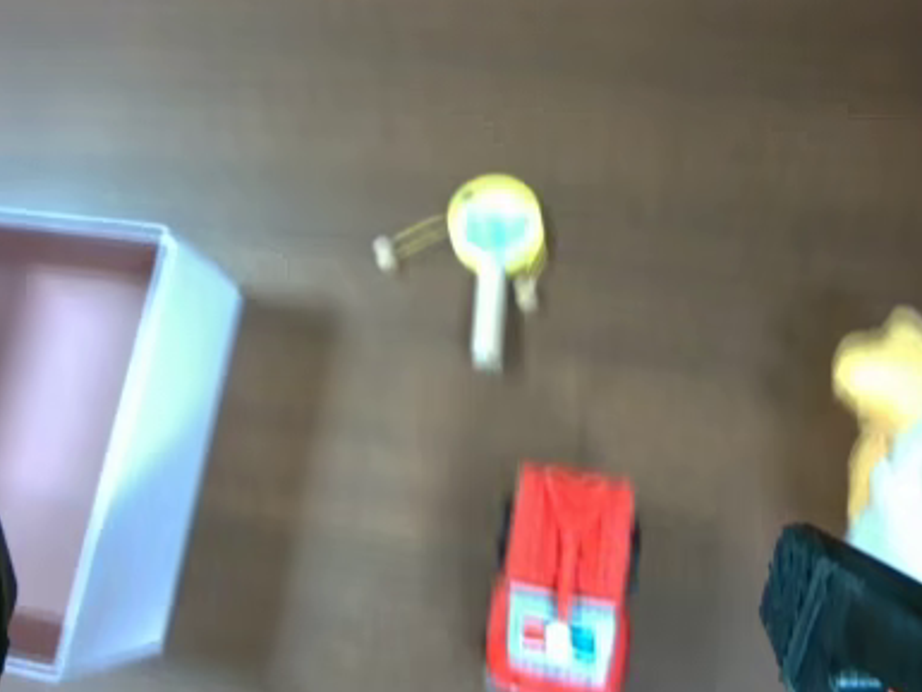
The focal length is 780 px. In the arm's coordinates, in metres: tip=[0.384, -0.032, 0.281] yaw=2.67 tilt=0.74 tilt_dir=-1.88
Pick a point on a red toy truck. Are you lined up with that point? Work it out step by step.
Red toy truck: at (556, 638)
Going straight down, the gripper lands at: (491, 523)
Offset right in the picture ≈ 0.026 m
Offset up in the picture ≈ -0.040 m
Picture right, in the arm's axes = (cos(yaw), sin(yaw)) = (cos(2.67), sin(2.67)) = (-0.891, 0.454)
Picture up, in the arm's axes = (-sin(yaw), cos(yaw)) = (-0.454, -0.891)
Move = offset right · picture right + offset up · picture up = 0.026 · (-0.891, 0.454) + (-0.040) · (-0.454, -0.891) = (-0.005, 0.047) m
Goal = tip + move = (0.384, -0.032) + (-0.005, 0.047) = (0.379, 0.015) m
Length of the move = √((-0.005)² + 0.047²) = 0.047 m
Lined up (within 0.02 m)? 0.047 ≥ 0.02, so no
